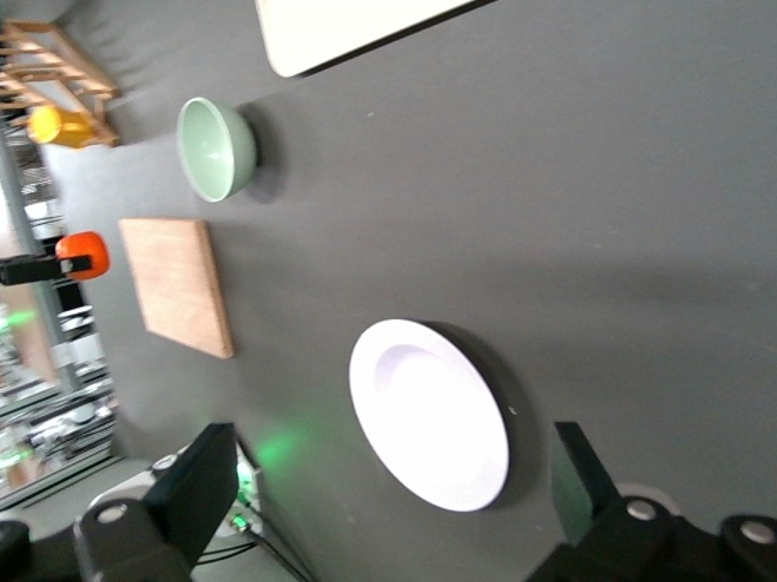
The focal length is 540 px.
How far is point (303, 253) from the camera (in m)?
0.703
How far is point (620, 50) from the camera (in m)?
0.380
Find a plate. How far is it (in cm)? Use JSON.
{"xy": [429, 415], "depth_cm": 60.1}
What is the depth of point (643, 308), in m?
0.417
